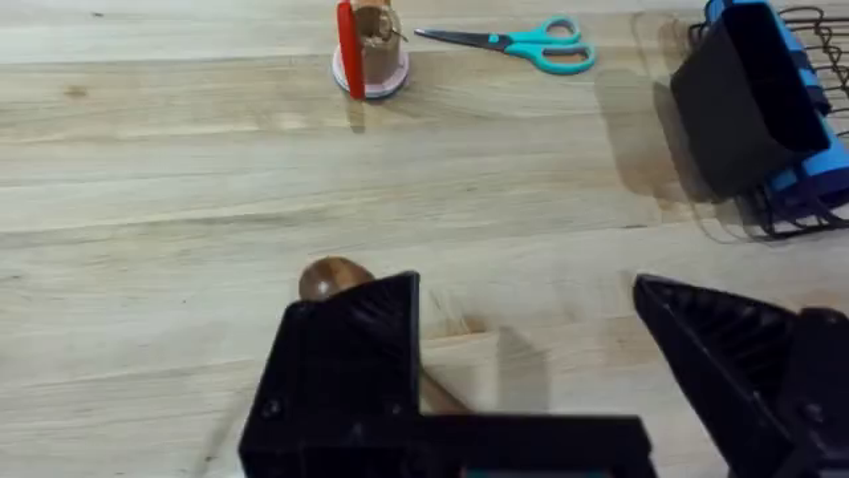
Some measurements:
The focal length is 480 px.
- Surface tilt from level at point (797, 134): 85 degrees
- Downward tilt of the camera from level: 70 degrees
